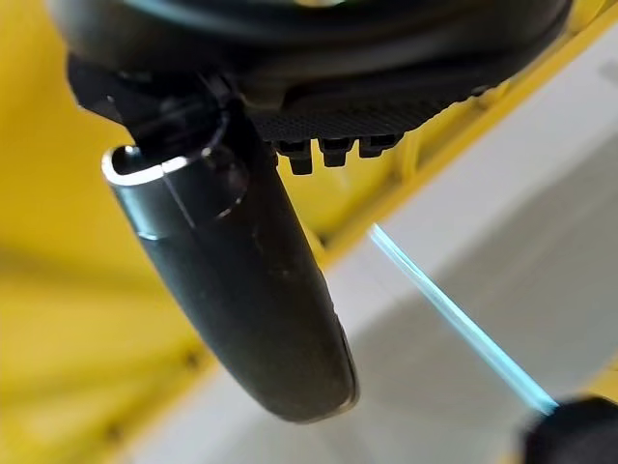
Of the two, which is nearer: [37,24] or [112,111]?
[112,111]

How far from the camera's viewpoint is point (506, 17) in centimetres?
4.6

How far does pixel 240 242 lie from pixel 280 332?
27 millimetres

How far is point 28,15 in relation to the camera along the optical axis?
0.156 m

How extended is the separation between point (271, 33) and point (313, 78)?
1.1 centimetres

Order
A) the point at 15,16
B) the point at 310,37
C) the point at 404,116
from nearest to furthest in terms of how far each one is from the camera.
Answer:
the point at 310,37, the point at 404,116, the point at 15,16

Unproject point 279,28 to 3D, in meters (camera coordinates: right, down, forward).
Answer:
(-0.004, -0.031, 0.043)

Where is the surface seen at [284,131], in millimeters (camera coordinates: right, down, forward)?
(-6, -27, 73)

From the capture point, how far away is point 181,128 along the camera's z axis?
5.3 cm

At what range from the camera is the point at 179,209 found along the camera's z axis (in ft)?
0.191

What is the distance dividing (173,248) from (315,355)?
0.160 feet

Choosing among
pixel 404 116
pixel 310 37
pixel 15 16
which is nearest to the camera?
pixel 310 37

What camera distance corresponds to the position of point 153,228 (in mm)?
61

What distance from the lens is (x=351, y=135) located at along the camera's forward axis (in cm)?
7.7

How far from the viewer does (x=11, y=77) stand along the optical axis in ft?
0.540

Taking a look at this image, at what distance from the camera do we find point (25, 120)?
181mm

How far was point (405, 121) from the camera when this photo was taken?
0.222 feet

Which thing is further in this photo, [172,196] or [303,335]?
[303,335]

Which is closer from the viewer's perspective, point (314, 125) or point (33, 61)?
point (314, 125)

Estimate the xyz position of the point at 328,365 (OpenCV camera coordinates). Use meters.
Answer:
(0.006, 0.038, 0.089)

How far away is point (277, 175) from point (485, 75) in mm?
44

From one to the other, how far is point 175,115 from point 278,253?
3.4cm
